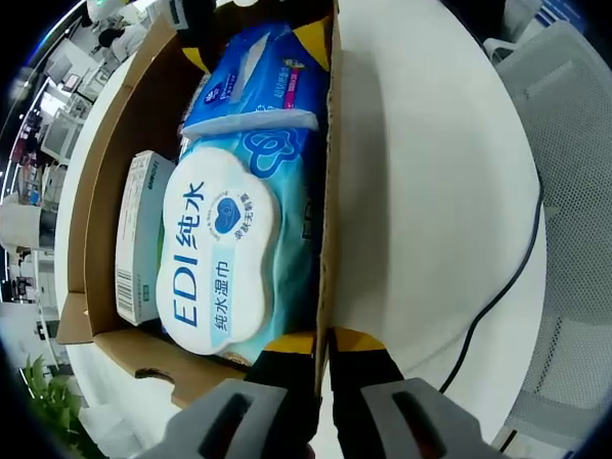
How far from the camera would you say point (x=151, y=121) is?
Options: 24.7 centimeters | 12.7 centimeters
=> 12.7 centimeters
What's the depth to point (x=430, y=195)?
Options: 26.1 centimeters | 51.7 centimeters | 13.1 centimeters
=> 13.1 centimeters
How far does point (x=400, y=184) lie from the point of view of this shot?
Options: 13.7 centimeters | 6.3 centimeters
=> 13.7 centimeters
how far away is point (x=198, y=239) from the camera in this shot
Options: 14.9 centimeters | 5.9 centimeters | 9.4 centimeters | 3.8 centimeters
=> 9.4 centimeters
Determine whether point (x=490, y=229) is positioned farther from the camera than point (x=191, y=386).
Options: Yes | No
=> Yes
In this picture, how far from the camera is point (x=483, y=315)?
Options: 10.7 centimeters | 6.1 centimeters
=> 10.7 centimeters
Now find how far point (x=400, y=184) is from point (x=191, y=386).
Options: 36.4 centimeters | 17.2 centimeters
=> 17.2 centimeters
